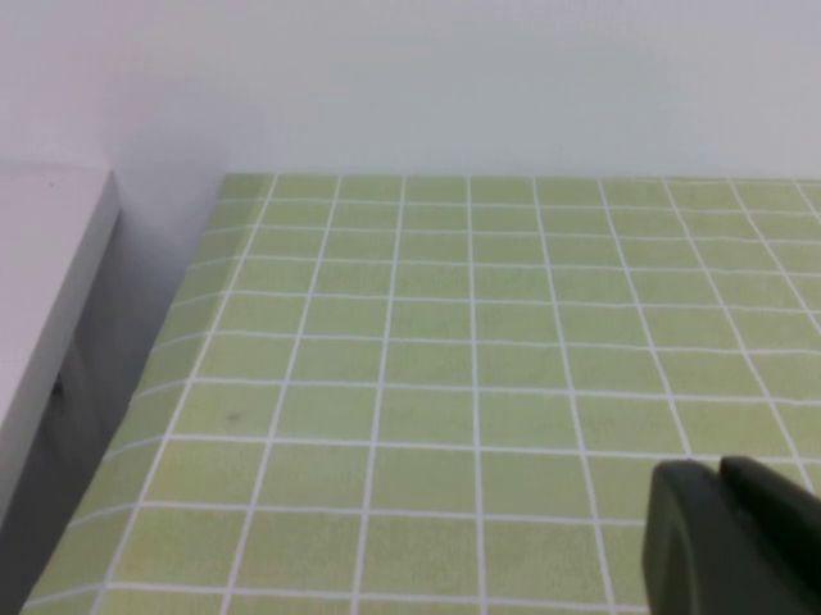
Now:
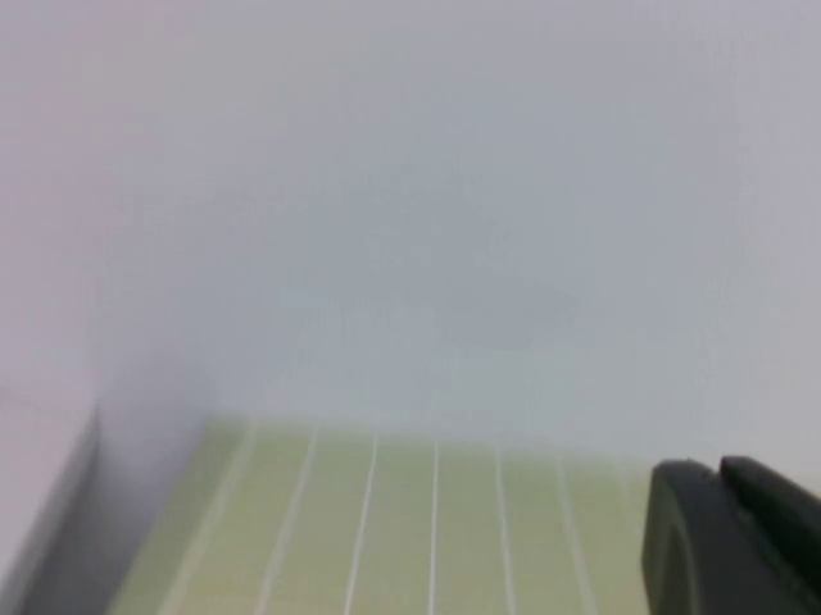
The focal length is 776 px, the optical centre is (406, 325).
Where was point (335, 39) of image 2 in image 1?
out of view
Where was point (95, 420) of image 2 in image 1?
[109, 182]
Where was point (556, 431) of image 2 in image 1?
[595, 151]
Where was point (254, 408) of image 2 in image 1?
[270, 155]
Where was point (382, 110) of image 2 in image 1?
out of view
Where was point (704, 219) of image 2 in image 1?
out of view
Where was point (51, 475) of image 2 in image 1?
[74, 240]
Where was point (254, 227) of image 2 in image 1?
out of view
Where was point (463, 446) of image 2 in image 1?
[496, 178]
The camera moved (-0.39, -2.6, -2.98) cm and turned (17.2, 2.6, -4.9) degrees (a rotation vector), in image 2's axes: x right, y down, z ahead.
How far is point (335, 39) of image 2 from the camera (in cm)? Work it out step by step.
Match in image 1: out of view, so can't triangulate
Depth ~ 50.3 cm
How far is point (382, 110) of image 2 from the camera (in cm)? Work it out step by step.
Match in image 1: out of view, so can't triangulate
Depth ~ 52.1 cm
